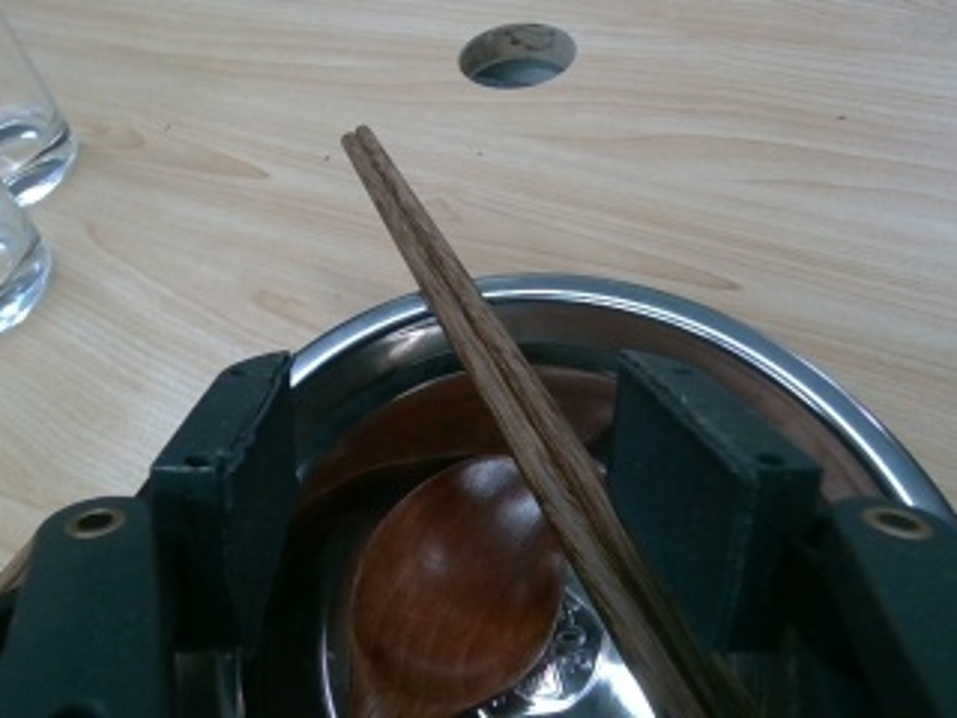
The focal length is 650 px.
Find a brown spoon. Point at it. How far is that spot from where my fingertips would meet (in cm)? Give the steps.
Where the fingertips would meet: pixel (450, 396), depth ≈ 11.2 cm
Brown spoon: pixel (459, 569), depth ≈ 13.8 cm
Forward = object depth - fingertip depth = 13.8 - 11.2 = 2.6 cm
Right of the fingertips ≈ 0.4 cm
Down from the fingertips ≈ 3.8 cm
Total distance = √(forward² + right² + down²) = √(2.6² + 0.4² + 3.8²) = 4.6 cm
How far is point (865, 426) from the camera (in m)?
0.11
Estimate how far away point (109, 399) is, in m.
0.21
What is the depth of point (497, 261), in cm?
21.4
